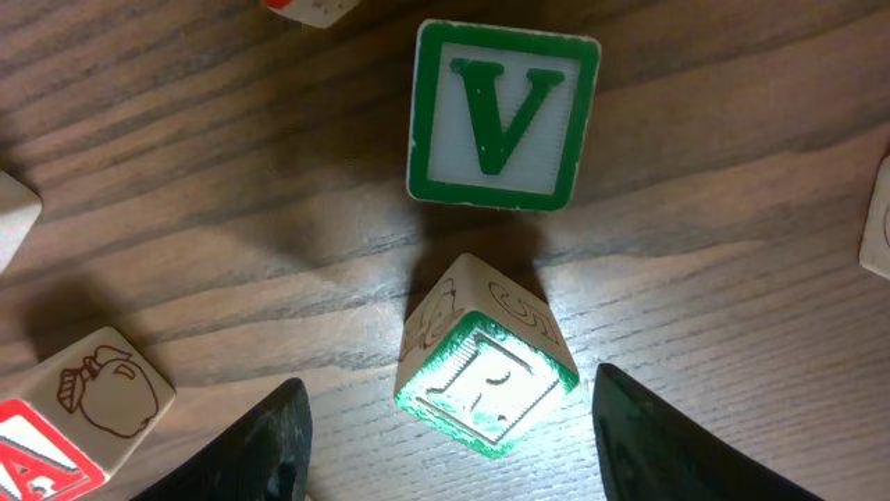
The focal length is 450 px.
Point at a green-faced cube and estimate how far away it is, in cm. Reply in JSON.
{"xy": [487, 366], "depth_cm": 9.3}
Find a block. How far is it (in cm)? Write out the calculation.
Location: (505, 78)
Edge pixels: (493, 206), (510, 30)
Apparent span = √((510 - 493)² + (206 - 30)²) = 177 px
Real span ≈ 2.9 cm
Distance = focal length × real span / apparent span = 450 × 2.9 / 177 = 7.4 cm
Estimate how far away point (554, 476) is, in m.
0.146
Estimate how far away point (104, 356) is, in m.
0.119
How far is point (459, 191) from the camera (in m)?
0.081
